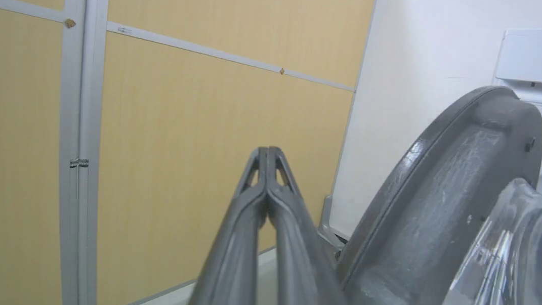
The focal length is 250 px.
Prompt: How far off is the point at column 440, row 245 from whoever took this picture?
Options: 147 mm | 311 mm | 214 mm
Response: 147 mm

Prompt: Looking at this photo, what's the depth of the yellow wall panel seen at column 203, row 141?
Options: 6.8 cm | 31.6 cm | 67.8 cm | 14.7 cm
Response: 67.8 cm

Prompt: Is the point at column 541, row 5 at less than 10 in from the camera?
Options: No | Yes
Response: No

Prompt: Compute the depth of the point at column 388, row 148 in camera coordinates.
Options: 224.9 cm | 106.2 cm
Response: 106.2 cm

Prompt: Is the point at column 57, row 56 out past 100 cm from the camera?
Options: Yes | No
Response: No

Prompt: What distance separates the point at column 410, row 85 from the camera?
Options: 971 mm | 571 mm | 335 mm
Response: 971 mm

